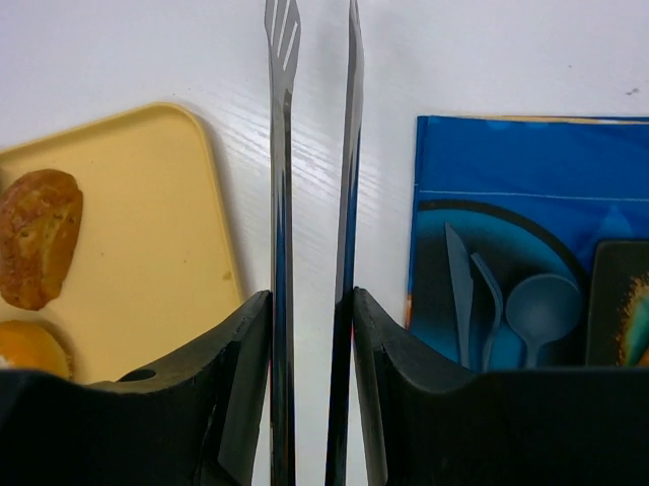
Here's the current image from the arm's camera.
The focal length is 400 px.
Query: Depth estimate for the tray seen at x=131, y=234, please. (in inches)
Result: 11.2 in.
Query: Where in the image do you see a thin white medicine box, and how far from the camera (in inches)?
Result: Not in the image.
Query: Where in the image can you see a dark plate?
Result: x=614, y=285
